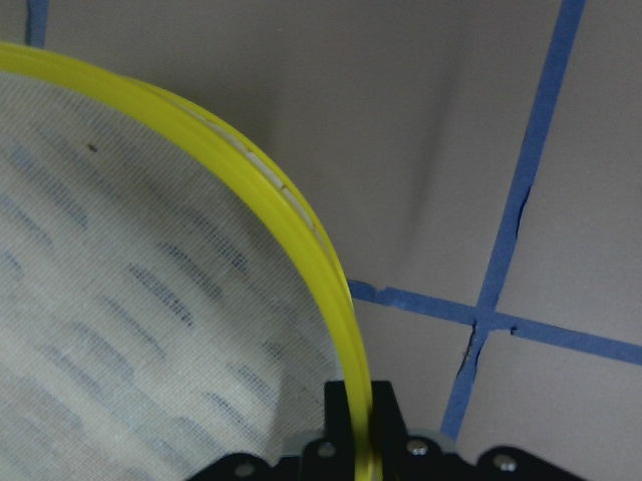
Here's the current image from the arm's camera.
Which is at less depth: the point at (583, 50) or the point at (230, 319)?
the point at (230, 319)
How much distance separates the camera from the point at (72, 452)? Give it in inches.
6.9 inches
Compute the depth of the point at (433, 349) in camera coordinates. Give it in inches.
9.4 inches
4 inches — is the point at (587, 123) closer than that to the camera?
no
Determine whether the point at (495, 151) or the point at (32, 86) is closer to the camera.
the point at (32, 86)
